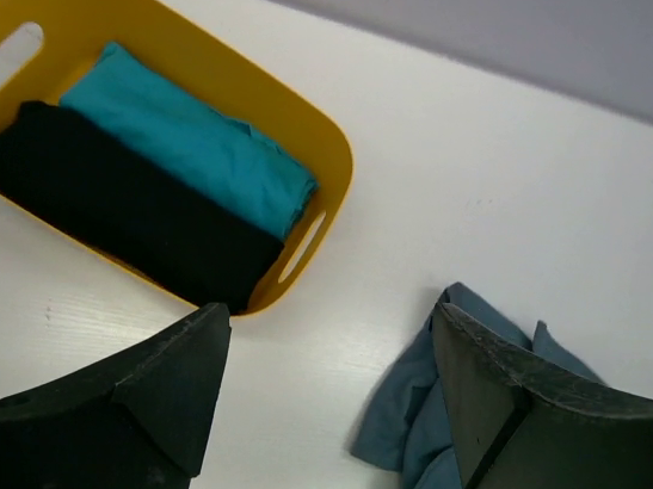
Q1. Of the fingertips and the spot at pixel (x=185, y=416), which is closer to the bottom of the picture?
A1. the spot at pixel (x=185, y=416)

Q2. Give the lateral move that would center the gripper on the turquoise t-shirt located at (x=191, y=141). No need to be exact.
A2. 14 cm left

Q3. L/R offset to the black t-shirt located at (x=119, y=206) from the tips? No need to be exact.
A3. 19 cm left

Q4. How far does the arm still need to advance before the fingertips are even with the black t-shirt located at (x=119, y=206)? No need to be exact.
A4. 21 cm

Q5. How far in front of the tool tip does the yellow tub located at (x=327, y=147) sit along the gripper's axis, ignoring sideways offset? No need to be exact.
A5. 28 cm

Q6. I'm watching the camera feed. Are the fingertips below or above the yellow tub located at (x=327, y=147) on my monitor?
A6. below

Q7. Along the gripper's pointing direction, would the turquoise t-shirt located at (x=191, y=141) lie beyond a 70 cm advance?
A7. no

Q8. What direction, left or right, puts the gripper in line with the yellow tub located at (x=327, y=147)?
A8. left

